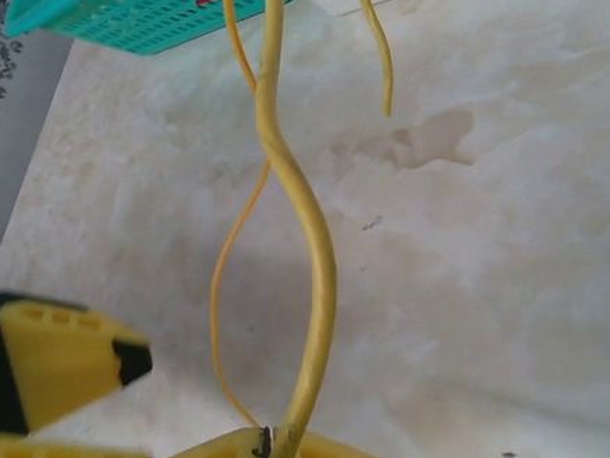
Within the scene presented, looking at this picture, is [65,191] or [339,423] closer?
[339,423]

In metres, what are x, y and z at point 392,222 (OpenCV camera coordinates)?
(0.038, -0.003, 0.245)

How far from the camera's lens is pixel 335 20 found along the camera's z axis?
0.317 metres

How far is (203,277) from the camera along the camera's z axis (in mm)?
323

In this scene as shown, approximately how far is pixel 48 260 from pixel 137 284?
164 millimetres

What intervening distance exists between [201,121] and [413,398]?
245 millimetres

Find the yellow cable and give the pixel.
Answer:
[328,299]

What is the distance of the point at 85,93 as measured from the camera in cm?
55.1

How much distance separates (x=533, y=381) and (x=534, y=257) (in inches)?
1.68

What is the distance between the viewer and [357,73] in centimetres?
29.0

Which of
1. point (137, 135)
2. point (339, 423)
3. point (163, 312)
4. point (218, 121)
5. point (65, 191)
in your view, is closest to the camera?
point (339, 423)

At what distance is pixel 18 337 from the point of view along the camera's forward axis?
0.213m

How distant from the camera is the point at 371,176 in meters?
0.261

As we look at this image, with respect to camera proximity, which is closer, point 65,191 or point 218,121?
point 218,121

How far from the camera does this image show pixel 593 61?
0.208 m

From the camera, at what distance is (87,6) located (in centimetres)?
35.8

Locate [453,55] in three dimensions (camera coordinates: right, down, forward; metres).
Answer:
(0.065, -0.077, 0.252)

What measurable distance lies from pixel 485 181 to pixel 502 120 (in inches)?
1.03
